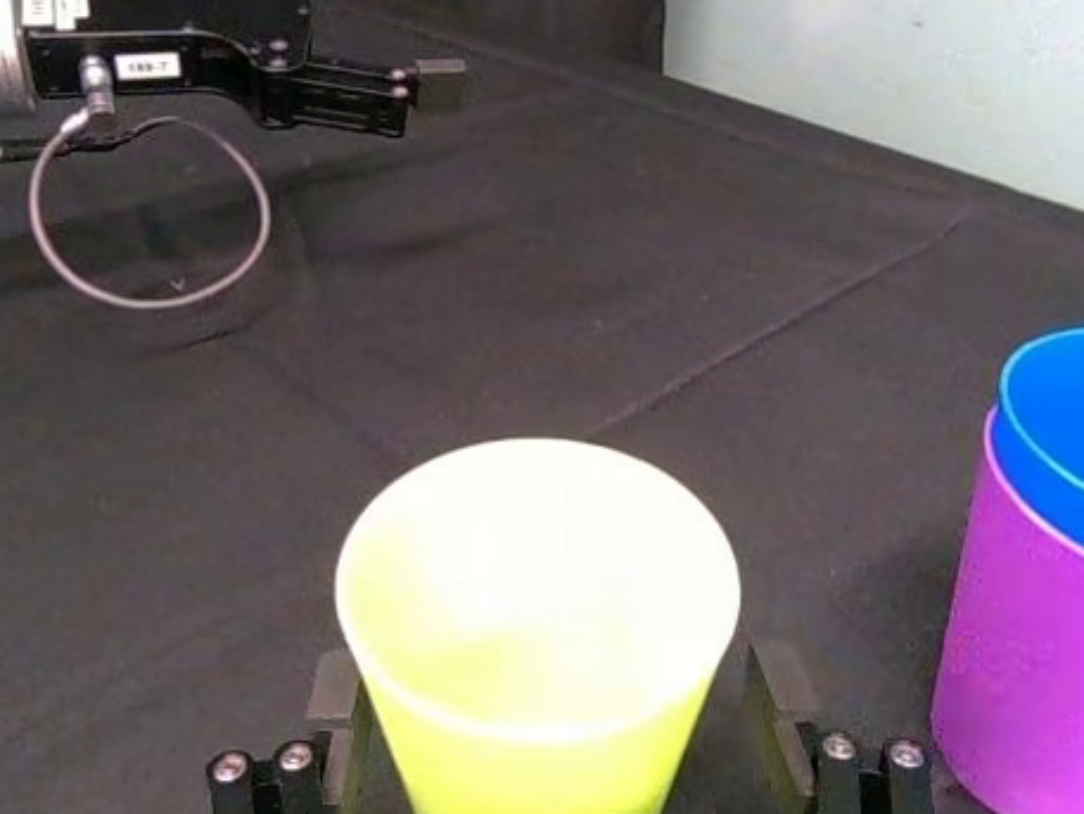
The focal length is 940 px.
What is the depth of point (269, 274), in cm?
40.2
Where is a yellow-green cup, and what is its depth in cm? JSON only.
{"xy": [539, 594], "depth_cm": 18.0}
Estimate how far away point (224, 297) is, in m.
0.385
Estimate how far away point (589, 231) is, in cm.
42.8
